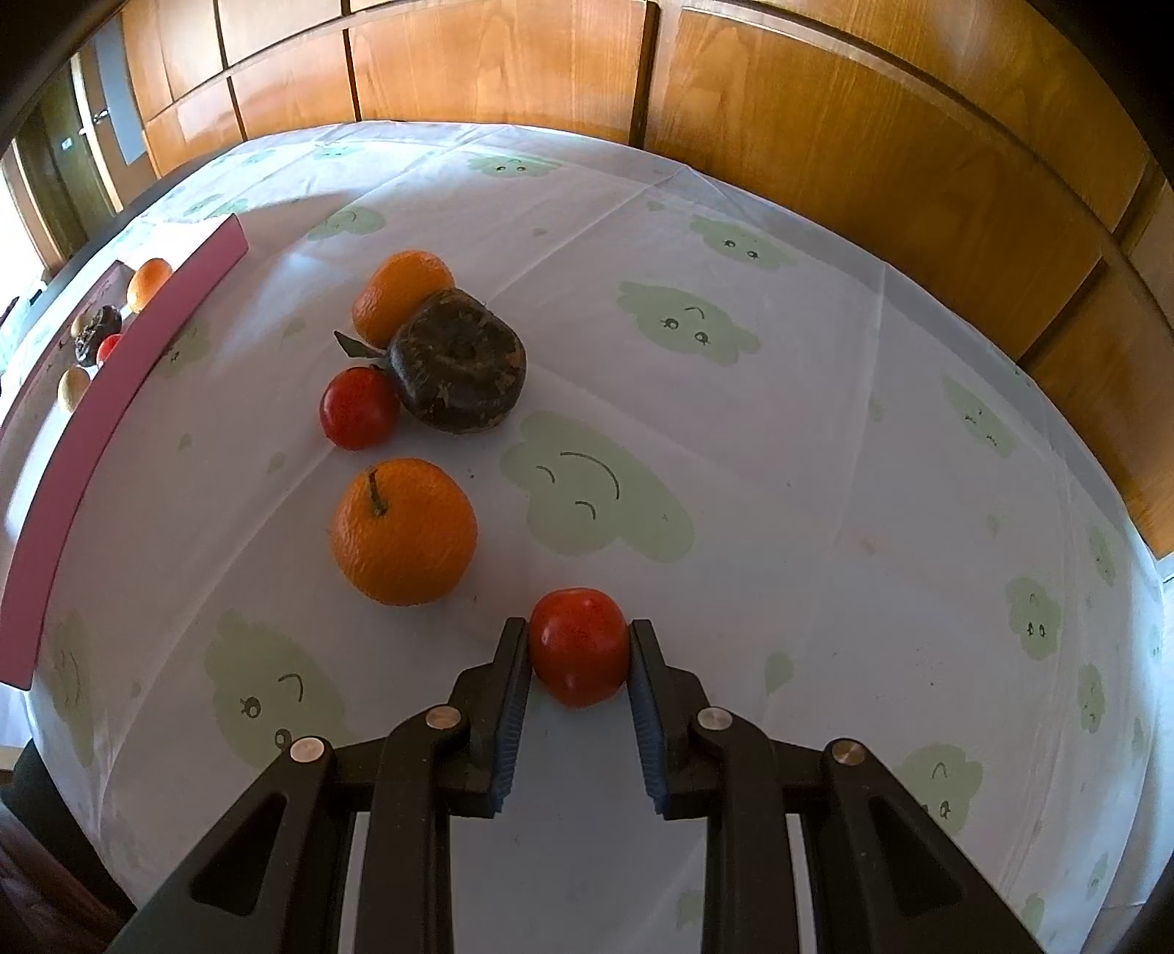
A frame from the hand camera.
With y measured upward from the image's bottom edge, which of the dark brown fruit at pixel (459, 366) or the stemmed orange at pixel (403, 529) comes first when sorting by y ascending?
the stemmed orange
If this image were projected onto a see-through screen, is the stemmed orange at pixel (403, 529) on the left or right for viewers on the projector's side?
left
